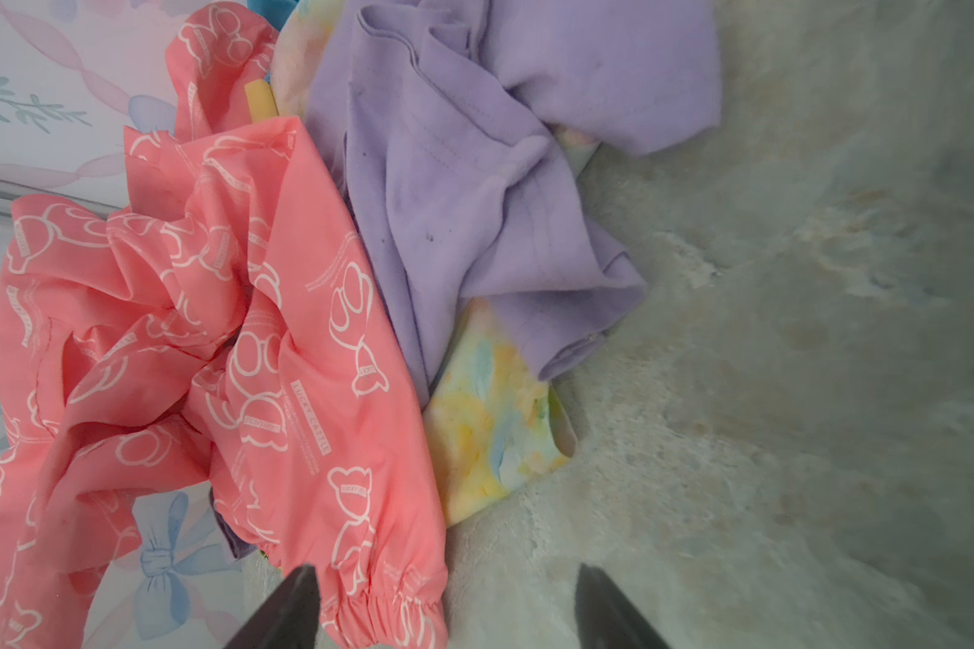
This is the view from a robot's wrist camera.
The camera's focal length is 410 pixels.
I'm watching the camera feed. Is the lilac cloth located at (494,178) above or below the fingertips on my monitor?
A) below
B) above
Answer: B
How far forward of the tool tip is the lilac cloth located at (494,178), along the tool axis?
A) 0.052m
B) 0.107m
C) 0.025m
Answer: B
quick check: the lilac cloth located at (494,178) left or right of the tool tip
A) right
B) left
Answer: A
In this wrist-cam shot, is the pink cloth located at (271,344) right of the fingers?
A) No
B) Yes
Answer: A
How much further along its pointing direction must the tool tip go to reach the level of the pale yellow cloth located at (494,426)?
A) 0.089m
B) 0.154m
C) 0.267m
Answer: A
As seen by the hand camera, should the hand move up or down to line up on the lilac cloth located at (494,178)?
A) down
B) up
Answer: B
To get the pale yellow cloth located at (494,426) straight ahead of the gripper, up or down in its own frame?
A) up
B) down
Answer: B
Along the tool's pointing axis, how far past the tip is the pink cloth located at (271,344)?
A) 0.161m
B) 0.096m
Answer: A
